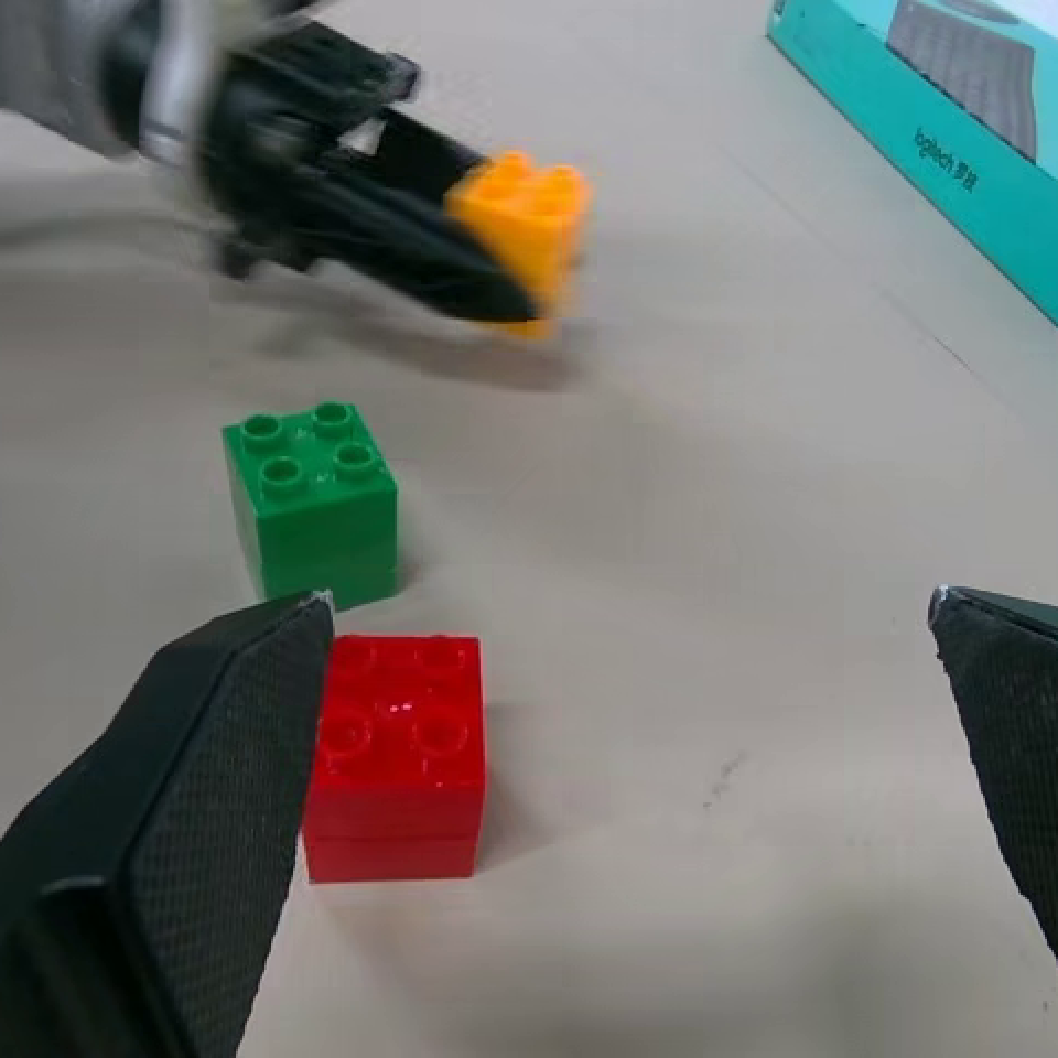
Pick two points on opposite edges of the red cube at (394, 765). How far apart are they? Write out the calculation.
Actual size ~ 4.5 cm
Edge pixels: (393, 877), (397, 637)
Size in pixels = sqrt((397 - 393)**2 + (877 - 637)**2) = 240 px
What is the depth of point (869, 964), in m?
0.158
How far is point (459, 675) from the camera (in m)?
0.154
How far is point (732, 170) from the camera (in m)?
0.427
